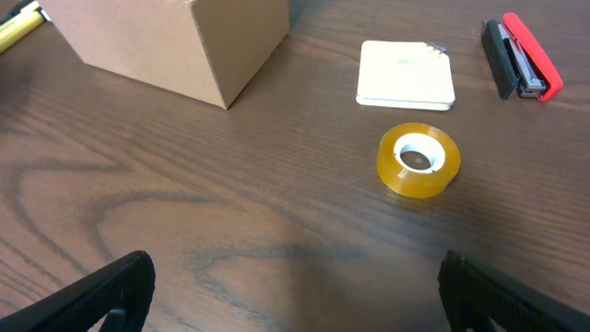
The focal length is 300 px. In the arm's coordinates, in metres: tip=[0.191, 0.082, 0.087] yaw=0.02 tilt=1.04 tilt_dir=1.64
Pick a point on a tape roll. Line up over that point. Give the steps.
Tape roll: at (412, 137)
Spot straight below the gripper: (306, 320)
Gap right in the image ≈ 0.082 m
Gap up in the image ≈ 0.120 m
Image right, in the arm's axes = (cos(yaw), sin(yaw)) = (cos(0.02), sin(0.02)) = (1.000, 0.020)
Image up, in the arm's axes = (-sin(yaw), cos(yaw)) = (-0.020, 1.000)
Move = gap right × image right + gap up × image up = 0.082 × (1.000, 0.020) + 0.120 × (-0.020, 1.000) = (0.080, 0.122) m
New position = tip + move = (0.191, 0.082) + (0.080, 0.122) = (0.271, 0.204) m
Distance to move = √(0.080² + 0.122²) = 0.146 m
Lined up before the move (within 0.02 m)? 0.146 ≥ 0.02, so no
